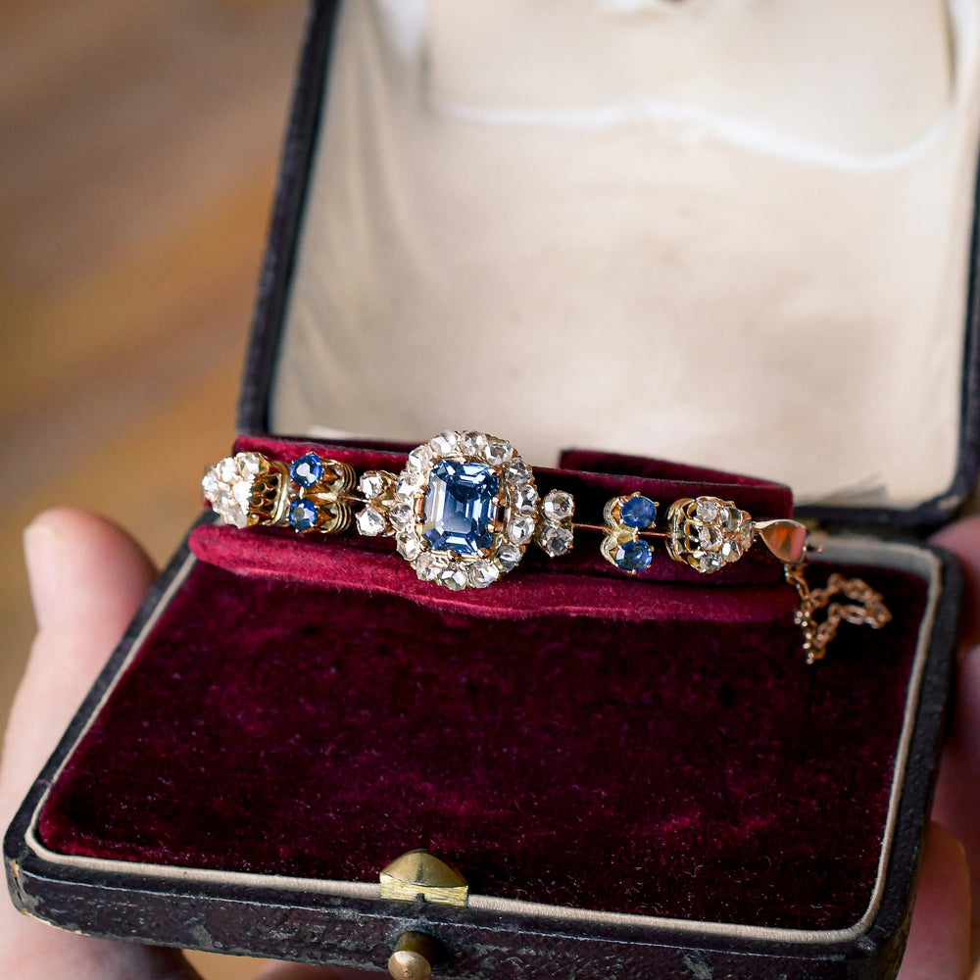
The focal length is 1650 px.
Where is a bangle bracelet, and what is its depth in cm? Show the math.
Location: (506, 514)
Edge pixels: (207, 475), (878, 598)
Apparent span = √((878 - 207)² + (598 - 475)²) = 682 px
True span ≈ 6.4 cm
Distance = focal length × true span / apparent span = 1650 × 6.4 / 682 = 15.5 cm
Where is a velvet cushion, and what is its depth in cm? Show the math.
Location: (505, 735)
Edge pixels: (100, 721), (896, 749)
Apparent span = √((896 - 100)² + (749 - 721)²) = 796 px
True span ≈ 7.9 cm
Distance = focal length × true span / apparent span = 1650 × 7.9 / 796 = 16.4 cm
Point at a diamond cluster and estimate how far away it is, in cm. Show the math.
Location: (465, 510)
Edge pixels: (449, 588), (478, 433)
Apparent span = √((478 - 449)² + (588 - 433)²) = 158 px
True span ≈ 1.5 cm
Distance = focal length × true span / apparent span = 1650 × 1.5 / 158 = 15.7 cm
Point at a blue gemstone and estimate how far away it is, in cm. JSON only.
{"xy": [461, 507], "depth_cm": 15.1}
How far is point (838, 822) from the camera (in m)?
0.158
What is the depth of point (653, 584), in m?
0.156
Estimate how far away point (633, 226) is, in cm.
22.9
